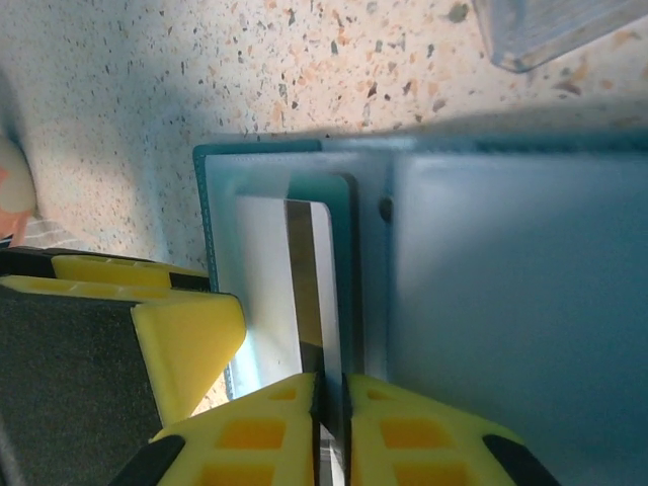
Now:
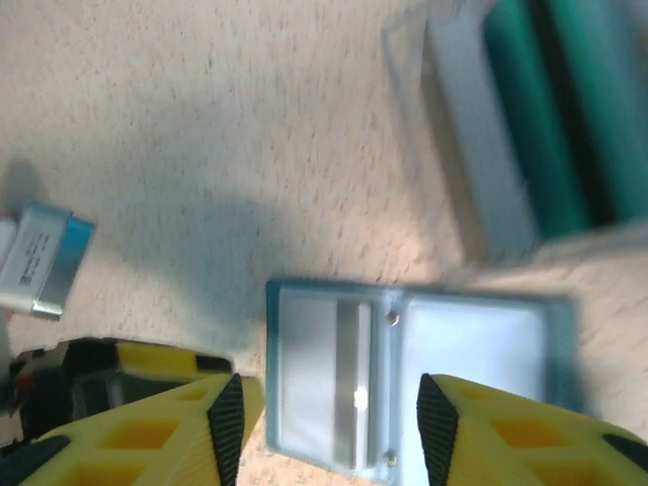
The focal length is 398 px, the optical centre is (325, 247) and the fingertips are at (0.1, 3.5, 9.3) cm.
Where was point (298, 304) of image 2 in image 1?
[233, 199]
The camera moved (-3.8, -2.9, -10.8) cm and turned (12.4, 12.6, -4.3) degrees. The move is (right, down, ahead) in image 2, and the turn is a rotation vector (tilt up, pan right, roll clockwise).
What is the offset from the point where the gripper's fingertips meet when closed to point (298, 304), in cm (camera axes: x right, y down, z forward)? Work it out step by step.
Match in image 1: (233, 199)
Lens distortion: small
Corrected for the turn = (233, 199) rotated by (-12.4, -12.6, 4.3) degrees = (136, 275)
Disparity in x = 136 − 298 = -162 px
Pixels from centre = 136 − 325 = -189 px
Depth = (focal length × move right − pixels from centre × move ahead) / disparity = (398 × (-3.8) − (-189) × (-10.8)) / (-162) = (-1512.4 − 2041.2) / (-162) = -3553.6 / (-162) = 21.9 cm
Right of the camera = (x − centre x) × depth / focal length = (298 − 325) × 21.9 / 398 = -1.5 cm
Down from the camera = (y − centre y) × depth / focal length = (304 − 247) × 21.9 / 398 = 3.1 cm
From the fingertips = (right, down, depth) − fingertips = (-1.5, 3.1, 21.9) − (0.1, 3.5, 9.3) = (-1.6, -0.4, 12.6) cm
If I closed now, would that point be between the fingertips? no
